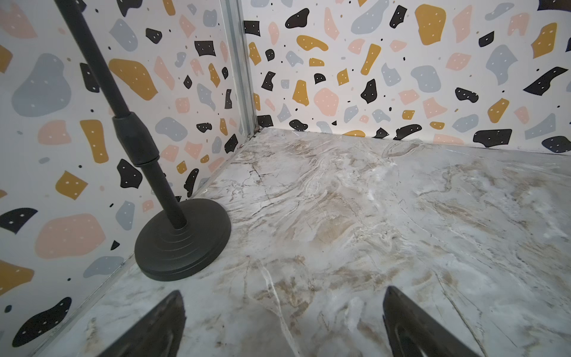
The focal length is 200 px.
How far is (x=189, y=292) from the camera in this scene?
214 millimetres

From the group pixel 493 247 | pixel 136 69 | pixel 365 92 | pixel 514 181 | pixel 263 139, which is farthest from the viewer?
pixel 263 139

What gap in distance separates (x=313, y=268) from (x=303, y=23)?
1.351ft

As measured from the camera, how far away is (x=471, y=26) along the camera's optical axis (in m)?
0.321

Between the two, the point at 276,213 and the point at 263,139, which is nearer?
the point at 276,213

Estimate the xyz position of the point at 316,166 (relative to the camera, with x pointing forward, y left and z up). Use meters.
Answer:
(0.380, -0.065, 0.033)

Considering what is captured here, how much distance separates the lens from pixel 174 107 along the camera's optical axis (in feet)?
1.138

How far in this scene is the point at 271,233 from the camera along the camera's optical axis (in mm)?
266

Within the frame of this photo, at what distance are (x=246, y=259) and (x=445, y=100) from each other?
0.447 m

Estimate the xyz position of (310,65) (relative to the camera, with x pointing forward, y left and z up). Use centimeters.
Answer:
(41.8, -5.9, 23.6)

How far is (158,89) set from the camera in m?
0.314

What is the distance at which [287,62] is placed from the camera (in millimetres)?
429

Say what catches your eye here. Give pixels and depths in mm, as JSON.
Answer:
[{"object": "black microphone stand", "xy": [181, 237], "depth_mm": 250}]

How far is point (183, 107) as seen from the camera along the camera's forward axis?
0.363m

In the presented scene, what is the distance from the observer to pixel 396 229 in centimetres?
25.5

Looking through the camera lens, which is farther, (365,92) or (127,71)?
(365,92)

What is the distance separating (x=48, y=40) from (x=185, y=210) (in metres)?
0.213

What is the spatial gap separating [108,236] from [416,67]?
0.565 metres
